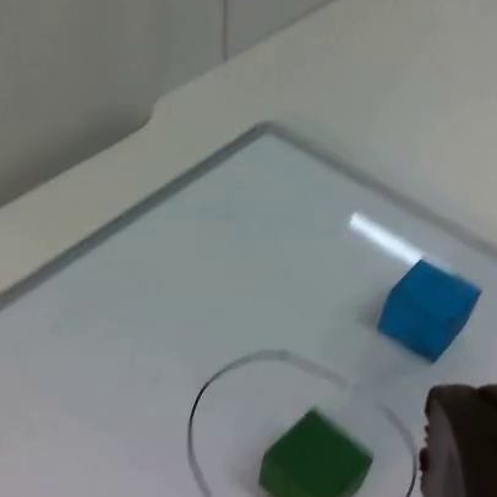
For someone behind the camera facing the same way, is the blue cube at (427, 306) on their right-hand side?
(A) no
(B) yes
Answer:
B
Were this image turned on its side clockwise, would the green cube at (316, 465) be shown below or above the blue cube at (427, 306)?
(A) above
(B) below
Answer:
A
If you cropped rows off the bottom of the photo one at a time, which of the blue cube at (427, 306) or the green cube at (316, 465) would disappear first?
(A) the blue cube
(B) the green cube
Answer:
B
